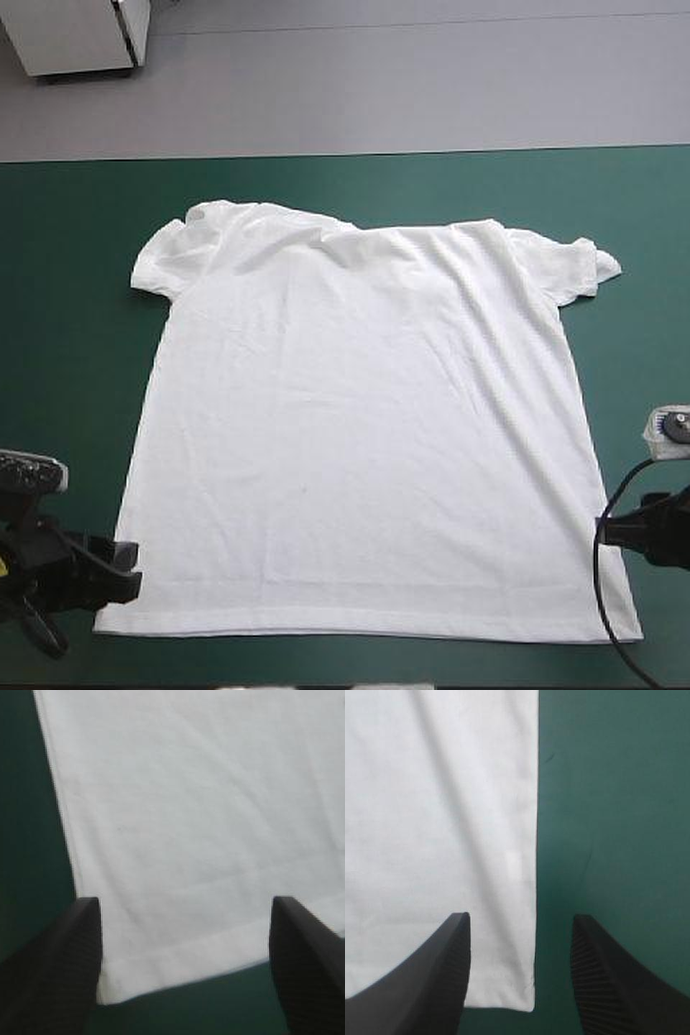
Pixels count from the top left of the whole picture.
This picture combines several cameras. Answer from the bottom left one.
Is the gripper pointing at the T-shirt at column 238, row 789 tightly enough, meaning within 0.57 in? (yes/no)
No
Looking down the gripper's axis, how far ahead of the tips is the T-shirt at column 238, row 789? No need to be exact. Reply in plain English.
Projected onto the approach axis, the distance from the fingertips to the T-shirt at column 238, row 789 comes to 6 in.
